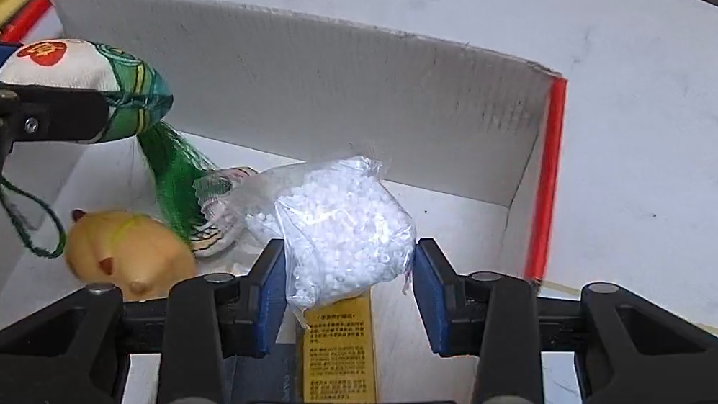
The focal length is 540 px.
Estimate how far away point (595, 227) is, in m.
0.286
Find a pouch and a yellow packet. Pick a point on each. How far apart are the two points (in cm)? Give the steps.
Pouch: pixel (129, 79), depth ≈ 20.0 cm
Yellow packet: pixel (339, 357), depth ≈ 21.6 cm
Gap across the image ≈ 14.3 cm
Depth gap = 21.6 - 20.0 = 1.6 cm
Distance = √(gap across the image² + depth gap²) = √(14.3² + 1.6²) = 14.4 cm
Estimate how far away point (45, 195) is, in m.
0.296
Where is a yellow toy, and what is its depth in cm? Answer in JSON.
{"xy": [127, 256], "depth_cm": 23.1}
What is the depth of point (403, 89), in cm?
25.0
